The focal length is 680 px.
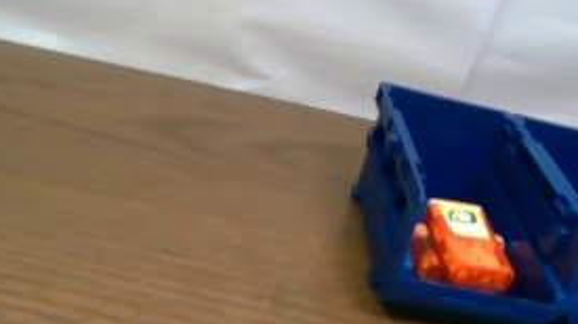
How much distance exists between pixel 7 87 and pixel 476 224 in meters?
0.363

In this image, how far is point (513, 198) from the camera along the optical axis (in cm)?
45.5

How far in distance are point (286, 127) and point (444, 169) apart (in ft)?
0.469

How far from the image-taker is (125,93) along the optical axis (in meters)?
0.572

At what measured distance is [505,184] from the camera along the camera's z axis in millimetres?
469

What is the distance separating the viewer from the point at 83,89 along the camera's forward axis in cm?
55.9

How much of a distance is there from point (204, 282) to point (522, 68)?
395 millimetres

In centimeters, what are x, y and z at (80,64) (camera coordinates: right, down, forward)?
(-18.6, -8.6, 60.2)

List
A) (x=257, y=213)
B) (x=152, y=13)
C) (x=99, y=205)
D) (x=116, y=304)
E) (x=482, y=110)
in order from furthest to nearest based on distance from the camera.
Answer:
(x=152, y=13), (x=482, y=110), (x=257, y=213), (x=99, y=205), (x=116, y=304)

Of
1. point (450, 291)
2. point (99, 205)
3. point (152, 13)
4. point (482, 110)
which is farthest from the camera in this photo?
point (152, 13)

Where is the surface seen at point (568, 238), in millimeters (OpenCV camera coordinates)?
(154, 43, 385)

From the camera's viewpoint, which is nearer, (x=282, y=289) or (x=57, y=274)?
(x=57, y=274)

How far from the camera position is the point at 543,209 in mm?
417

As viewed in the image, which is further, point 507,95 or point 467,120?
point 507,95

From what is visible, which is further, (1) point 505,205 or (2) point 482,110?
(2) point 482,110

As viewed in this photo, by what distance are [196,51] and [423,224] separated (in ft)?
0.992

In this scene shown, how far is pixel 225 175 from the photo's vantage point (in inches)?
19.43

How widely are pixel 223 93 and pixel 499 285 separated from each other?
0.322 m

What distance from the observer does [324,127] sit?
0.613 metres

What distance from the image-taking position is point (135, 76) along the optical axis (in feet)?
1.996

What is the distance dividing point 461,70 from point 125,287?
0.398 meters

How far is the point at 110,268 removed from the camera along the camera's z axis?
36.9 centimetres

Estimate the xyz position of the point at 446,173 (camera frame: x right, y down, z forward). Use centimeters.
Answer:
(11.8, 1.0, 52.3)
